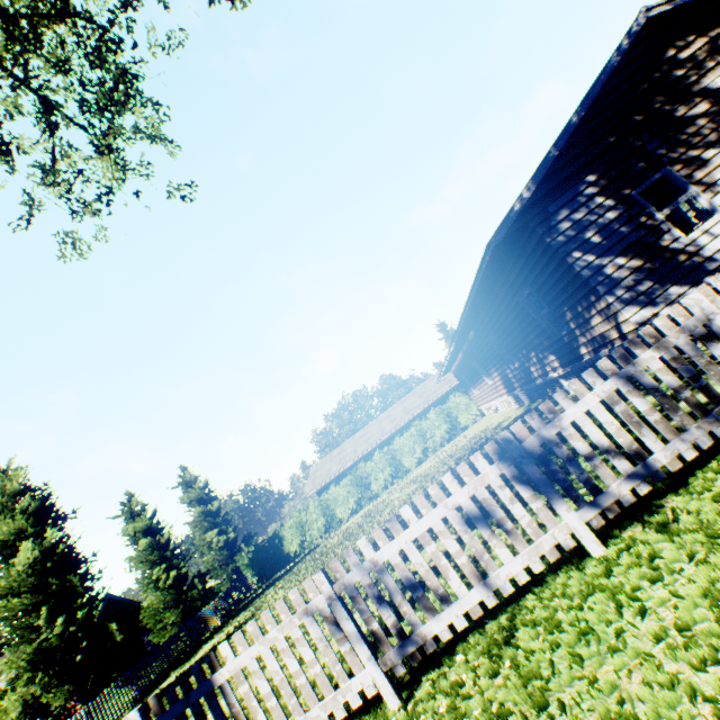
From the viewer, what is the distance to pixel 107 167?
42.3 ft

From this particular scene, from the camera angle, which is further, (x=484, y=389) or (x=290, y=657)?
(x=484, y=389)

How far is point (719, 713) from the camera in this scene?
1.76 m

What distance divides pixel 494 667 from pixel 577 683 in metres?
0.76

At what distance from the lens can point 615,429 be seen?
372 centimetres

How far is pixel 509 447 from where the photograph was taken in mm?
3760

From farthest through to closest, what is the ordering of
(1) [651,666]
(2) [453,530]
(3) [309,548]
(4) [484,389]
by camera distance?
(3) [309,548] > (4) [484,389] > (2) [453,530] > (1) [651,666]

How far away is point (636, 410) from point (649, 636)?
5.15m

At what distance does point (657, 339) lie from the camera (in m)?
3.82

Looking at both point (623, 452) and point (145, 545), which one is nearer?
point (623, 452)

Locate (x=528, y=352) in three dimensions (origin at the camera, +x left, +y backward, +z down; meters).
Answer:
(-6.09, -13.03, -0.26)

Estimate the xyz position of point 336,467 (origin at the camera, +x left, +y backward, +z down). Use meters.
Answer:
(2.05, -32.06, 9.57)

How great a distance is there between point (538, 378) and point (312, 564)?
1383 centimetres

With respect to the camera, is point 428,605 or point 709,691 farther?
point 428,605

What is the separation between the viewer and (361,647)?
3609mm

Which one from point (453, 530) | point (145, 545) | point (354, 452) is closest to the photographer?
point (453, 530)

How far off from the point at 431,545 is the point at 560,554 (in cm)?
147

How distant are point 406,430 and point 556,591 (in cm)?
2909

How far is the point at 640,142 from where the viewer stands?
831 cm

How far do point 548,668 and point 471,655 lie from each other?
88 centimetres

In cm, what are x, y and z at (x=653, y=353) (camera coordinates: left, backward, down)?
(-306, -376, -6)

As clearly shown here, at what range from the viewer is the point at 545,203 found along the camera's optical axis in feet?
27.5

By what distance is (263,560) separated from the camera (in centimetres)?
2853
